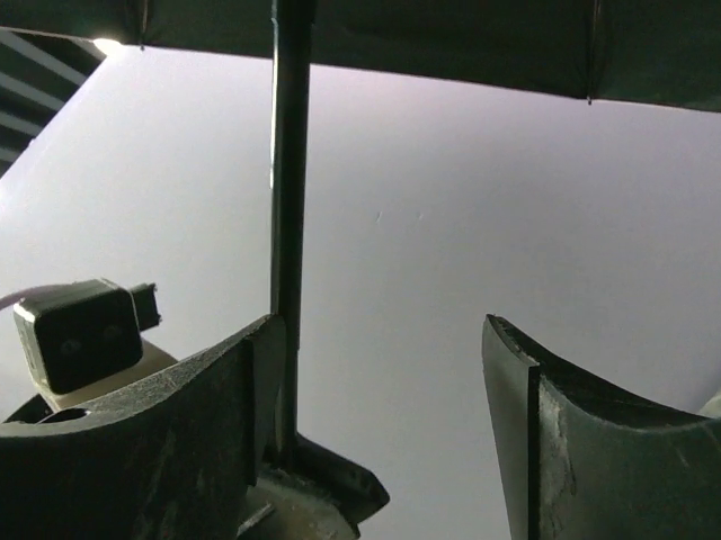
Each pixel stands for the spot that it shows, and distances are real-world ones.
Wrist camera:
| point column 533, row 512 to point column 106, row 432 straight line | 3 inches |
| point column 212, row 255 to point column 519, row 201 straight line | 16 inches |
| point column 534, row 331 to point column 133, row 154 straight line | 23 inches |
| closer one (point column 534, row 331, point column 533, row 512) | Point column 533, row 512 |
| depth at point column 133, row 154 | 27 inches |
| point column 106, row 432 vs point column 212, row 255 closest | Point column 106, row 432 |
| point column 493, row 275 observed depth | 24 inches |
